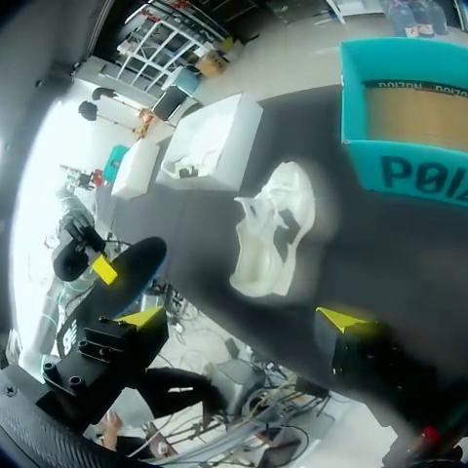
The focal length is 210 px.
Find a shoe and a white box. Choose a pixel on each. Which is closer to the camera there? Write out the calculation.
Shoe: pixel (272, 229), depth: about 36.0 cm
White box: pixel (214, 138), depth: about 68.1 cm
Comparison: 36.0 < 68.1
Closer to the camera: shoe
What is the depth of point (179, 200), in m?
0.77
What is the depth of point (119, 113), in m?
3.34
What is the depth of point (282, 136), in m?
0.50
